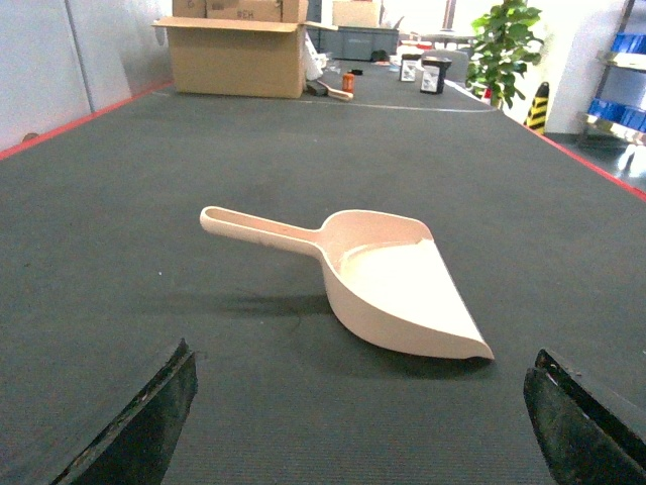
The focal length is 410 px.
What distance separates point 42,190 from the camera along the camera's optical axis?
67.8 cm

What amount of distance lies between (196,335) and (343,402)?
15.7 centimetres

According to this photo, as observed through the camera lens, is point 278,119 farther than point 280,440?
Yes

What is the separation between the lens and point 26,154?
32.72 inches

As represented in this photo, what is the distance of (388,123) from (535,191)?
540 millimetres

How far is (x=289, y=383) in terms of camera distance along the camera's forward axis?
347 mm

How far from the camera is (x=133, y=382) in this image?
0.268 ft

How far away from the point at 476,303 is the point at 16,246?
576 millimetres

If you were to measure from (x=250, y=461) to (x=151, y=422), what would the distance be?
9.24 inches

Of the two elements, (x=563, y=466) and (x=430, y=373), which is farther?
(x=430, y=373)

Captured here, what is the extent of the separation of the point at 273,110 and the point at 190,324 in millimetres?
1015

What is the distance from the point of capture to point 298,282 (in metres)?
0.472

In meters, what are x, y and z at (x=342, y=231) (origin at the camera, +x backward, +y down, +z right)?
(-0.496, -0.025, 0.015)

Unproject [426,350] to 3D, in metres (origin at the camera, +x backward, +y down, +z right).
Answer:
(-0.367, 0.089, 0.087)

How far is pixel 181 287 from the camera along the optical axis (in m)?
0.456

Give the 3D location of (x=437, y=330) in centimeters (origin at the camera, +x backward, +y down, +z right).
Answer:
(-34.8, 6.8, 9.2)

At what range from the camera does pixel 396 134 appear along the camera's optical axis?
1100mm

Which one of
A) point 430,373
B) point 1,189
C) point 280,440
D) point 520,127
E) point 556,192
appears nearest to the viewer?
point 280,440

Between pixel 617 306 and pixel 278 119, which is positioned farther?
pixel 278 119

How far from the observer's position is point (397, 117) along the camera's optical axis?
4.184ft

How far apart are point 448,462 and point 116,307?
1.137 feet

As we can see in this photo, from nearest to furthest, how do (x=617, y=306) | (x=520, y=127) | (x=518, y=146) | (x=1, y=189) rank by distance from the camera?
(x=617, y=306) → (x=1, y=189) → (x=518, y=146) → (x=520, y=127)

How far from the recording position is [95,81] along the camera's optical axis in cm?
115.1
